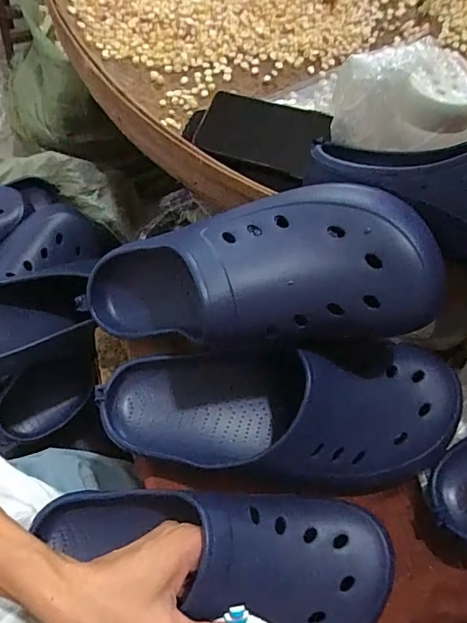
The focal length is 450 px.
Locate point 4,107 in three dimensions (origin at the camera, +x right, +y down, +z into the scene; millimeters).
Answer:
(-828, -737, 1642)

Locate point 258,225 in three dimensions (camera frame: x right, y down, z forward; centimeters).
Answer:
(1.8, -6.1, 32.4)

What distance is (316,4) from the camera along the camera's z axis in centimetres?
61.1

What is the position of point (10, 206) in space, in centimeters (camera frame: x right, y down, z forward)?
(-29.6, -13.9, 60.5)

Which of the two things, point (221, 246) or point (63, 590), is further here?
point (221, 246)

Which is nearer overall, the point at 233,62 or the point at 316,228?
the point at 316,228

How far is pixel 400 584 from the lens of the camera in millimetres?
359

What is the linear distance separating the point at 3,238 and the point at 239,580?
20.00 inches

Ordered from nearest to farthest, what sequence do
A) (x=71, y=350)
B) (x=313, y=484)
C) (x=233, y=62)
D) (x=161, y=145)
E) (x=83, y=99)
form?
(x=313, y=484), (x=161, y=145), (x=71, y=350), (x=233, y=62), (x=83, y=99)

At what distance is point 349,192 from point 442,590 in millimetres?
318

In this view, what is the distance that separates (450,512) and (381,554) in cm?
7.8

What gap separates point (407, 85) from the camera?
1.231 ft

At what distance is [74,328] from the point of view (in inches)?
18.88

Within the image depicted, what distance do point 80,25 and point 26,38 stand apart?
1076 millimetres

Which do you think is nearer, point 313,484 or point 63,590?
point 63,590

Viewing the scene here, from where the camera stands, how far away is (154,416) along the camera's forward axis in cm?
38.2

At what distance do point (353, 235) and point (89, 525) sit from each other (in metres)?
0.298

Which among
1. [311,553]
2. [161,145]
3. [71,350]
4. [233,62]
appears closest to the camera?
[311,553]

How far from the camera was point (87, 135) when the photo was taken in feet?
3.610

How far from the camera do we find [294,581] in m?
0.300

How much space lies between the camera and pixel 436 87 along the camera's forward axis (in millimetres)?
374

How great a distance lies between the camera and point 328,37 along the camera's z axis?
1.935 feet

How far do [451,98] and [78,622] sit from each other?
1.493ft
